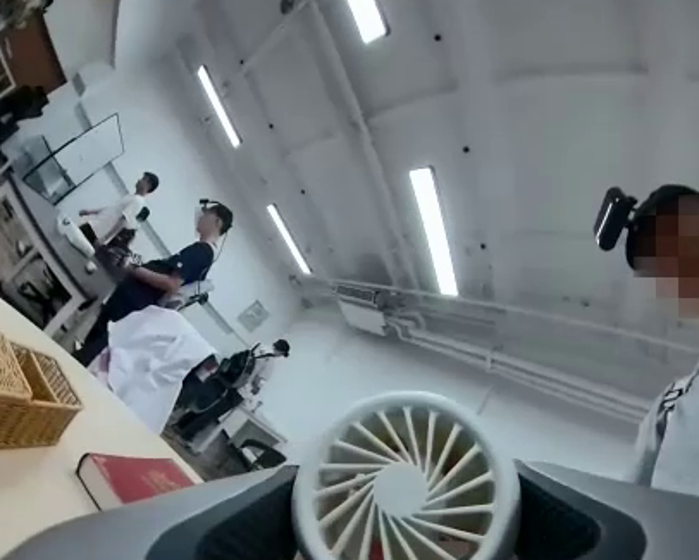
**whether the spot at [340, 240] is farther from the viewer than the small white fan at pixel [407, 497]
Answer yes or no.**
yes

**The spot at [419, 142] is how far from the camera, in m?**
2.702 m

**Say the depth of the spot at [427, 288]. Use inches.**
140.2 in

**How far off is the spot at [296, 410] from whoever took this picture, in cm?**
353.2 cm

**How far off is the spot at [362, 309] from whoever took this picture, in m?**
4.048 m

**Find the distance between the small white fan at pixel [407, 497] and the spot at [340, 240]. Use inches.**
172.1 in

